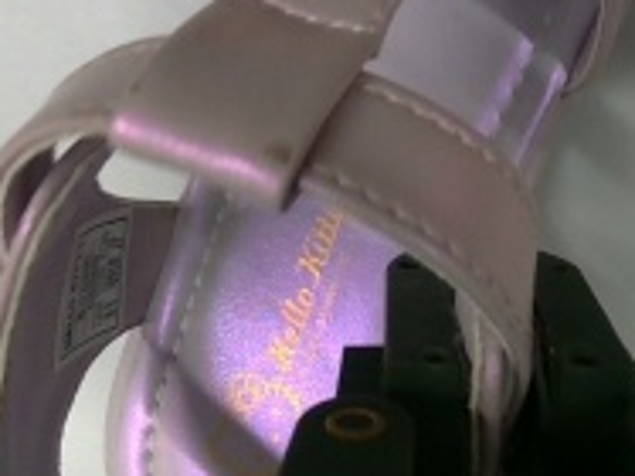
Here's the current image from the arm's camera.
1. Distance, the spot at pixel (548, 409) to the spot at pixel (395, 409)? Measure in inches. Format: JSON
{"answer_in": 0.6}
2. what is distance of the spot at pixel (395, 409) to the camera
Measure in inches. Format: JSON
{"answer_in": 2.9}
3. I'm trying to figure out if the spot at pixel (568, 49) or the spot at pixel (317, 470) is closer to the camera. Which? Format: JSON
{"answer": "spot at pixel (317, 470)"}
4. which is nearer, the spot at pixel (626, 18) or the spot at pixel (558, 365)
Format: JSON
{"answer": "spot at pixel (558, 365)"}
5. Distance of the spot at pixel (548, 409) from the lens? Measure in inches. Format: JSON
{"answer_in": 2.9}
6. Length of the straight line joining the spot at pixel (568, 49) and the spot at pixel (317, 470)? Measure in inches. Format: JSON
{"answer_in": 3.6}
